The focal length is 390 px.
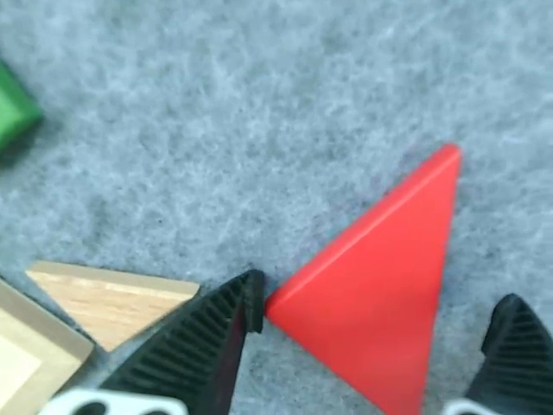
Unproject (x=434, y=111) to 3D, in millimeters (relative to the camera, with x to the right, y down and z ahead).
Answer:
(36, -24, 96)

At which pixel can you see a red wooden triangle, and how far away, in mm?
(380, 285), 104 mm

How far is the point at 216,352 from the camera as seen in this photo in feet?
0.292

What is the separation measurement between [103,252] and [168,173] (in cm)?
3.4

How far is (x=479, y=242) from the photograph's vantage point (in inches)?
4.29

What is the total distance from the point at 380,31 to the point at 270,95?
3.0cm

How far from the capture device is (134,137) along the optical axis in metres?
0.103

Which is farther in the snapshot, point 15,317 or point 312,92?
point 15,317

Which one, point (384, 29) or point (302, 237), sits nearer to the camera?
point (384, 29)

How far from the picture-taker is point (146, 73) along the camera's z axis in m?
0.097

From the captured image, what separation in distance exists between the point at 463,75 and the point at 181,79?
6.8 cm

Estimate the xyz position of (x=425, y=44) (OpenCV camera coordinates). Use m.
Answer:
(0.032, -0.038, 0.091)

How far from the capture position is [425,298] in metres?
0.106

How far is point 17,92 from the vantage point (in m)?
0.095

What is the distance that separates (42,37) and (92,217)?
4.8 cm

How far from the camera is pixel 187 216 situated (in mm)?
111

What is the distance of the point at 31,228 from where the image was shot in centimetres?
11.5
